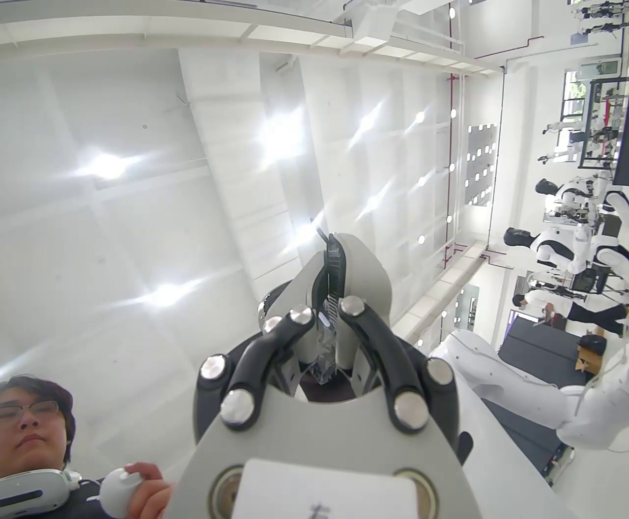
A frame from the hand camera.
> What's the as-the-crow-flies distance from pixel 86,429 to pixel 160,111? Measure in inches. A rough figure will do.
229 in
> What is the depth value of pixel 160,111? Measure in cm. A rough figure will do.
374 cm
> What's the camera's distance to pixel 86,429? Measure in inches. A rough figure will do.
144 in
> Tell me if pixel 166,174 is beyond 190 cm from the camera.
yes
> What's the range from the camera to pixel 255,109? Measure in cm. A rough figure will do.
434 cm
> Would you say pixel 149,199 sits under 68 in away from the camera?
no
